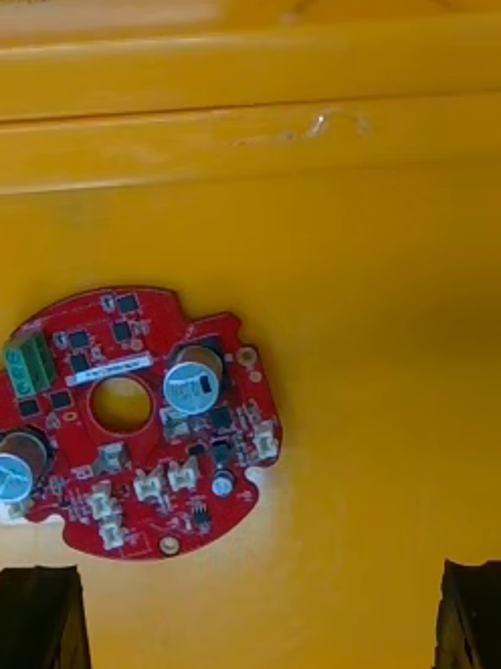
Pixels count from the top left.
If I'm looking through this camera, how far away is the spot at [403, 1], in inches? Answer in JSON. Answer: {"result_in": 6.7}
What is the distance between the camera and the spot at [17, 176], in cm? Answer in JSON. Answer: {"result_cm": 16.0}
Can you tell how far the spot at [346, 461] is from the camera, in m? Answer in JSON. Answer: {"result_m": 0.273}
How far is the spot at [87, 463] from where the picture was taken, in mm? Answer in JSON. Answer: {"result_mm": 263}
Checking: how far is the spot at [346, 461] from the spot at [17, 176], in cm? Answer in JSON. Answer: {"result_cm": 15.6}
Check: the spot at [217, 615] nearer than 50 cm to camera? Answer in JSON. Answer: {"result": true}
